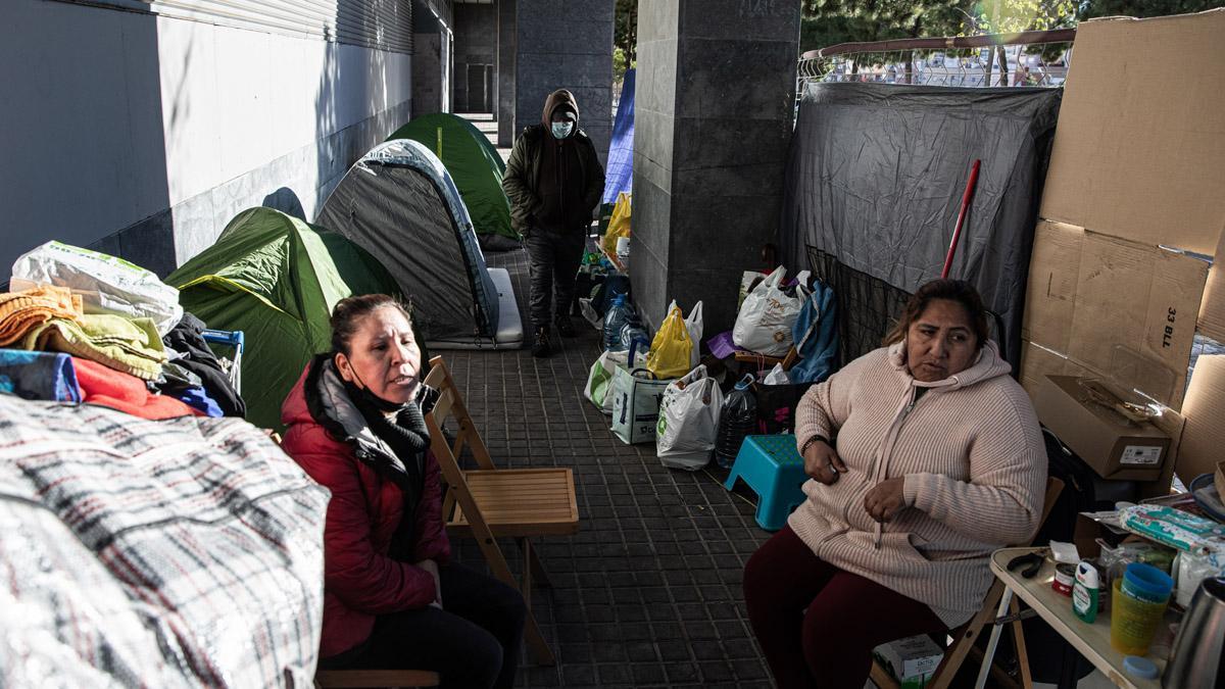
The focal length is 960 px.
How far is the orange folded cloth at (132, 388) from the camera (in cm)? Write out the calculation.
Edges: (73, 367), (201, 414)
Physical span ≈ 31.0 cm
Apparent span = √((201 − 73)² + (414 − 367)²) = 136 px
Distance from the camera = focal length × physical span ÷ apparent span = 960 × 31.0 ÷ 136 = 218.8 cm
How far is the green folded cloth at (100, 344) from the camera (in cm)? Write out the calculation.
Edges: (36, 327), (168, 360)
Physical span ≈ 33.4 cm
Apparent span = √((168 − 36)² + (360 − 327)²) = 136 px
Distance from the camera = focal length × physical span ÷ apparent span = 960 × 33.4 ÷ 136 = 235.8 cm
